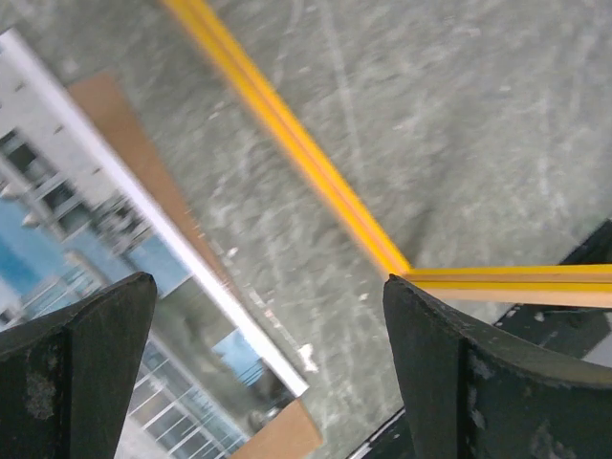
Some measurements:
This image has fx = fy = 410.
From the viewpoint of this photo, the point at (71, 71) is 12.4 inches away.
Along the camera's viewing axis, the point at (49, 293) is 12.8 inches out.
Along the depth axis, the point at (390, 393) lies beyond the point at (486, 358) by 14.7 inches.
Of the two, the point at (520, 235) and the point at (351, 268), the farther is the point at (520, 235).
